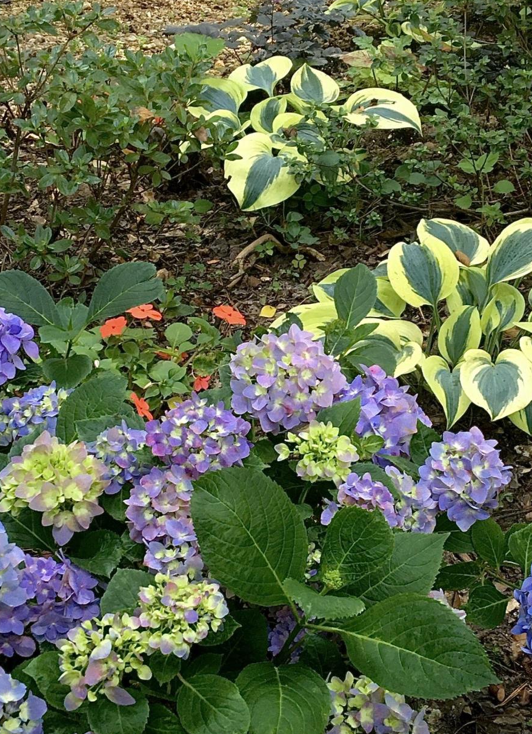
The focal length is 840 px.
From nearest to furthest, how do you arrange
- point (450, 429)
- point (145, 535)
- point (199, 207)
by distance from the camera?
point (145, 535) < point (450, 429) < point (199, 207)

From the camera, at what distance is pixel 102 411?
134 cm

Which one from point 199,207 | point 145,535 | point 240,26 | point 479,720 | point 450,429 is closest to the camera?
point 145,535

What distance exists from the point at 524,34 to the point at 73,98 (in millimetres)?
1906

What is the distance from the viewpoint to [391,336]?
2.17 m

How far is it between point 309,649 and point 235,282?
64.5 inches

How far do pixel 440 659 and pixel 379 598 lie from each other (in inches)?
6.1

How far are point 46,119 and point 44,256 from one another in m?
0.39

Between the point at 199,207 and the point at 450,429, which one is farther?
the point at 199,207

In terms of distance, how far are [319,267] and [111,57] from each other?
974 mm

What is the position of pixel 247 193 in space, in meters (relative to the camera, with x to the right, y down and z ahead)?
(-0.06, -0.56, 2.72)

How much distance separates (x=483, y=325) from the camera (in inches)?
90.2

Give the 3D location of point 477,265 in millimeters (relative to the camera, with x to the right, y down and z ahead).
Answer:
(616, -297, 2454)

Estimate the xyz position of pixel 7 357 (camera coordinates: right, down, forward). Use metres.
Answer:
(-0.42, -0.01, 1.37)

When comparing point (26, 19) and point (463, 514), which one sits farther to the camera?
point (26, 19)

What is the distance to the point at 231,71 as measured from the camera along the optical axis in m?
3.66

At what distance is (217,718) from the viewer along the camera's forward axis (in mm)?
1009

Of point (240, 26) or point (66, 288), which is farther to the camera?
point (240, 26)

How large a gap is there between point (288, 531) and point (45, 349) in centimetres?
96

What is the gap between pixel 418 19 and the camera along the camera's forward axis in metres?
3.03

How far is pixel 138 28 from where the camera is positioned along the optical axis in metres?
4.06

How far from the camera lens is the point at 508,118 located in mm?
2613

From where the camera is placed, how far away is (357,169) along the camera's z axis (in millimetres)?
2714
